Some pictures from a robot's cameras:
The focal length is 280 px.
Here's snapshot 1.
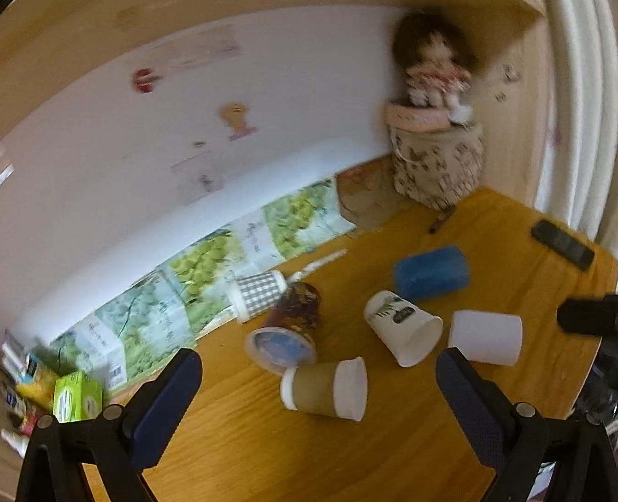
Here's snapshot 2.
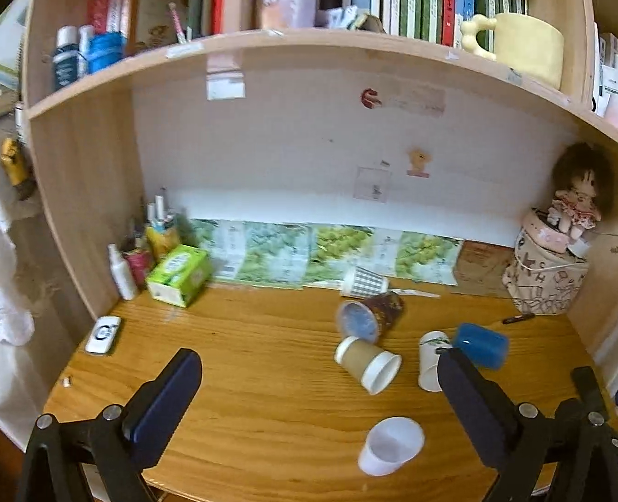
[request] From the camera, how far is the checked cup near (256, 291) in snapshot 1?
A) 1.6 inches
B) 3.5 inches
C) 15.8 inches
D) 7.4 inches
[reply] C
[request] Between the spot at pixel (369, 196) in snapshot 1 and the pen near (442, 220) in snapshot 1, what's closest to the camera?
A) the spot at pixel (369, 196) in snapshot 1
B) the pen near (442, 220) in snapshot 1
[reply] B
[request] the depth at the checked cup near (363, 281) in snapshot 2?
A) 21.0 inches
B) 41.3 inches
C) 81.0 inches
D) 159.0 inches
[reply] A
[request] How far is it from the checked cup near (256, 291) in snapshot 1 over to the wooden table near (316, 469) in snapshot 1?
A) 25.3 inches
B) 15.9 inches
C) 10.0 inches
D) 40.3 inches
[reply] C
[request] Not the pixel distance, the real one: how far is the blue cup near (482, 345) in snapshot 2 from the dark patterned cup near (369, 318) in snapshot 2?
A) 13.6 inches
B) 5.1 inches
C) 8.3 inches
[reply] C
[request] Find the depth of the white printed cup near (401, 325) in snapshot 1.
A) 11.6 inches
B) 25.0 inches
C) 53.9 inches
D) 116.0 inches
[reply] A
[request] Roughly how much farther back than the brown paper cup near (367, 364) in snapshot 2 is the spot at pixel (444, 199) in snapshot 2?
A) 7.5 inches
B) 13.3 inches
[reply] A
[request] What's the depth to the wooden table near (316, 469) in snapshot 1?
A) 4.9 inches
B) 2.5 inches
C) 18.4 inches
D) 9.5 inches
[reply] D
